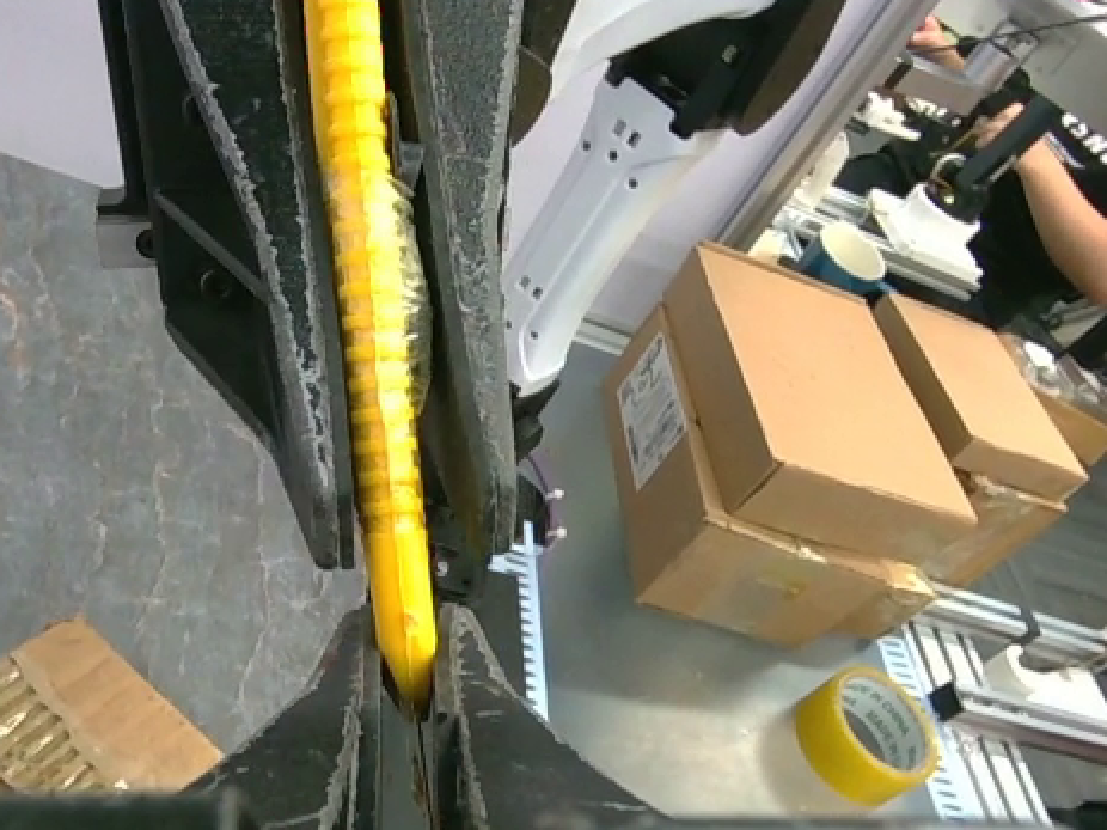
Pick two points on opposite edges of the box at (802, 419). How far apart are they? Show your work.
Actual size ≈ 28.7 cm
Opposite edges: (713, 248), (873, 553)
Size in pixels = √((873 - 713)² + (553 - 248)²) = 344 px
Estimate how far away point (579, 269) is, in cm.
54.9
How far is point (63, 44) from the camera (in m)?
0.770
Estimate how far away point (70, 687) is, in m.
0.300
